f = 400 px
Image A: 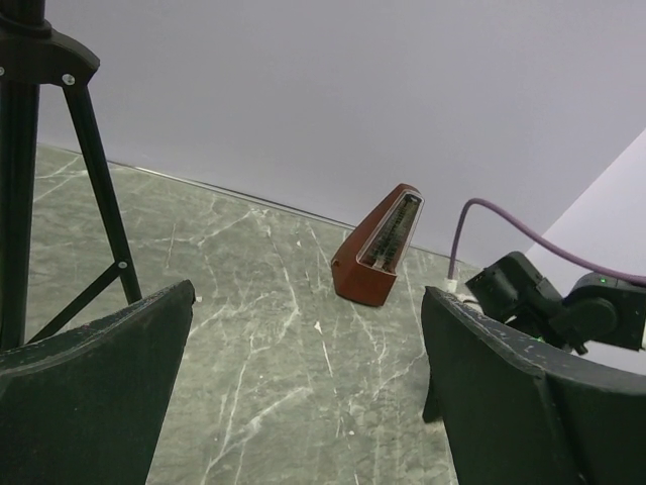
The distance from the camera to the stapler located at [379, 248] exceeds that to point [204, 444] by 10.1 inches.
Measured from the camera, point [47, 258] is 18.5 inches away.
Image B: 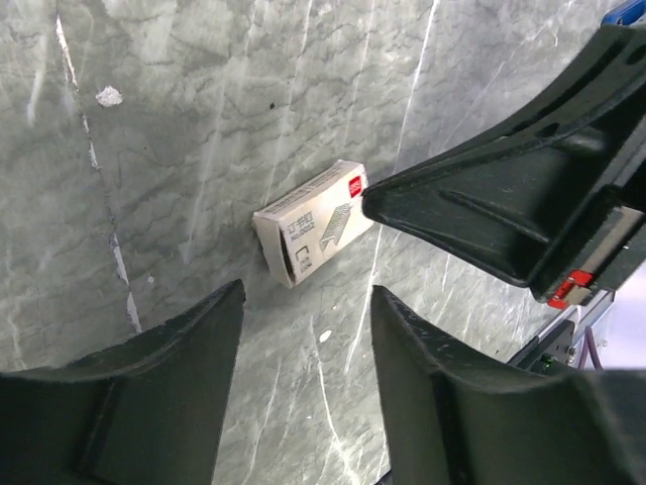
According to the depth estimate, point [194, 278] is 6.0 inches from the camera.
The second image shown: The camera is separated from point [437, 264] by 10.3 inches.
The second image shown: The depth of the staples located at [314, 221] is 6.5 inches.
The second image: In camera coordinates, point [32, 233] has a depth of 4.5 inches.
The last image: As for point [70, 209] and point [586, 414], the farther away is point [70, 209].
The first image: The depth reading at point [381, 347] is 24.3 inches.
